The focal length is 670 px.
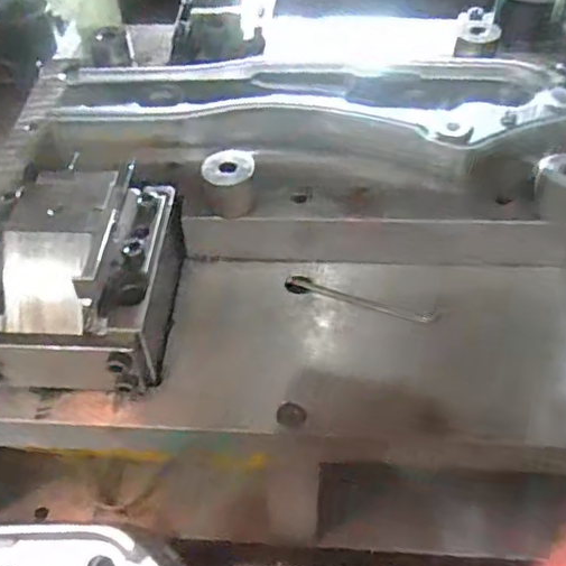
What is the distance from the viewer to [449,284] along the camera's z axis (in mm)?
521

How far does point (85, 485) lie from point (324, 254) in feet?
1.083

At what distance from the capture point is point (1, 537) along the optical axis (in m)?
0.517

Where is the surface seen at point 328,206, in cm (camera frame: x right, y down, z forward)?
(3.7, -6.2, 55.1)

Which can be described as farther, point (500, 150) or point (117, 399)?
point (500, 150)

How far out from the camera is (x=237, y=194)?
21.04 inches

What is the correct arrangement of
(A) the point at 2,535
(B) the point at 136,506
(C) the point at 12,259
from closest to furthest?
(C) the point at 12,259 → (A) the point at 2,535 → (B) the point at 136,506

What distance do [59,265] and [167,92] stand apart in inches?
9.29

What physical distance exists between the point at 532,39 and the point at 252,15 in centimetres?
29.6

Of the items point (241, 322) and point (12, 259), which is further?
point (241, 322)

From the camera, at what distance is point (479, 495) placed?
608mm

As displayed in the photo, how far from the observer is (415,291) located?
20.75 inches

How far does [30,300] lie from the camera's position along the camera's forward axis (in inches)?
17.60

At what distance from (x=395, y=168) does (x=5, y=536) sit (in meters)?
0.430

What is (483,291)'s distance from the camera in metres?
0.513

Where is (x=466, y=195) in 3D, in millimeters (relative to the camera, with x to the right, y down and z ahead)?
(143, -68, 533)

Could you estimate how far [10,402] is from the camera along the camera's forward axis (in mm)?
477

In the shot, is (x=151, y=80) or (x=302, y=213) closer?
(x=302, y=213)

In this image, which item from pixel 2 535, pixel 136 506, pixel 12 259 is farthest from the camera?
pixel 136 506

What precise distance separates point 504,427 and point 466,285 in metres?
0.109

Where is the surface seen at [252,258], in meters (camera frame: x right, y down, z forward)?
(-0.025, -0.020, 0.544)

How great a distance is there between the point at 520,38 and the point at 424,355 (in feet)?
1.328

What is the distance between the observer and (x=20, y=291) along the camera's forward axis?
0.445 m
